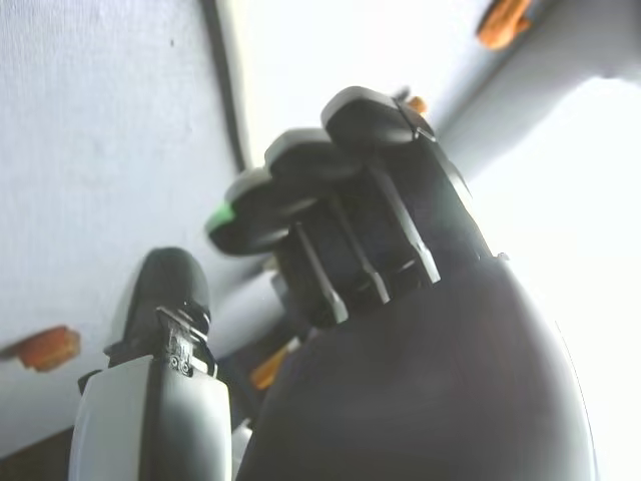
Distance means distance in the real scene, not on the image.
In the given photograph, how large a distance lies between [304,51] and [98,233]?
0.661ft

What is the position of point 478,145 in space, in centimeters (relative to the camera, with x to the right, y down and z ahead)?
(19.4, -14.6, 45.6)

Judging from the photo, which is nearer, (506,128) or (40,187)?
(40,187)

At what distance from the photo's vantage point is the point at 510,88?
1.295ft

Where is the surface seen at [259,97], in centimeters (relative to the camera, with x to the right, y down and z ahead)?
(-5.1, -9.8, 21.0)

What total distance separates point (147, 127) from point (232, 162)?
7.5 centimetres

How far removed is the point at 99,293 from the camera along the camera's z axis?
1.009ft

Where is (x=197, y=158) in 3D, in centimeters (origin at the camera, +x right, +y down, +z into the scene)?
(-10.5, -6.7, 24.1)

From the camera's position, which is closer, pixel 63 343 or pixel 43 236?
pixel 43 236

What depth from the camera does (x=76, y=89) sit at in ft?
0.514

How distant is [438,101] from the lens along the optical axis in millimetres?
375

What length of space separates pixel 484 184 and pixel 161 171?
0.428m

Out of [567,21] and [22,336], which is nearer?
[22,336]

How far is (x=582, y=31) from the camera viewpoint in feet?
1.084

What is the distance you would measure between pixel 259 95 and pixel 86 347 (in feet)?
1.210

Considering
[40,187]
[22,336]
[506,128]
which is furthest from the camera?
[506,128]

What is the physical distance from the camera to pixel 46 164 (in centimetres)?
17.9

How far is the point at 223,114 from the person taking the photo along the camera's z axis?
0.221 metres

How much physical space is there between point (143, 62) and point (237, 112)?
0.203 feet

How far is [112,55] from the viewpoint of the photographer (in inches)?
6.06

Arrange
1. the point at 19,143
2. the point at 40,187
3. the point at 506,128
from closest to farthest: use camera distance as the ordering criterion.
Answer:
the point at 19,143, the point at 40,187, the point at 506,128

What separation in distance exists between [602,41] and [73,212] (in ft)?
1.621

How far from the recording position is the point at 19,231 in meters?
0.203
